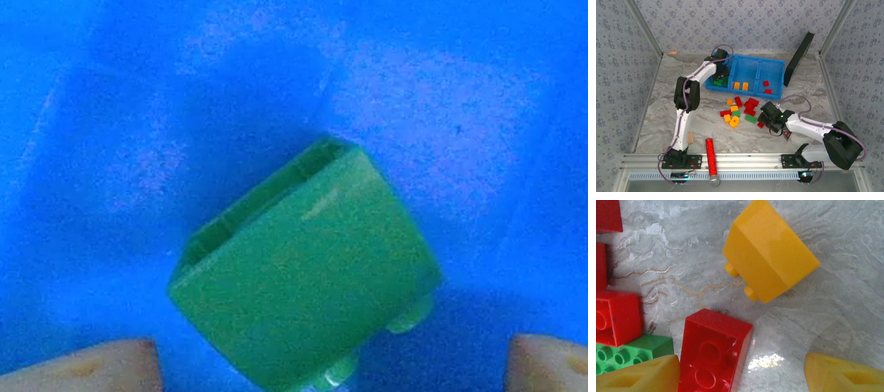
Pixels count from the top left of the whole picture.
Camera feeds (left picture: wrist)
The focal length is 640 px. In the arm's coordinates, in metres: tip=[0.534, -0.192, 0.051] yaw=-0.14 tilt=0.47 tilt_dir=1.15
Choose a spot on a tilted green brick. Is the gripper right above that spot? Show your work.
Tilted green brick: pixel (307, 288)
Going straight down, the gripper lands at: (329, 373)
Error right in the image ≈ -0.004 m
Error up in the image ≈ 0.014 m
Image right, in the arm's axes = (cos(yaw), sin(yaw)) = (cos(-0.14), sin(-0.14)) = (0.990, -0.140)
Image up, in the arm's axes = (-sin(yaw), cos(yaw)) = (0.140, 0.990)
Move = error right × image right + error up × image up = -0.004 × (0.990, -0.140) + 0.014 × (0.140, 0.990) = (-0.002, 0.014) m
Target = tip + move = (0.534, -0.192) + (-0.002, 0.014) = (0.532, -0.178) m
Distance to move = √((-0.002)² + 0.014²) = 0.014 m
Lined up (within 0.02 m)? 0.014 < 0.02, so yes
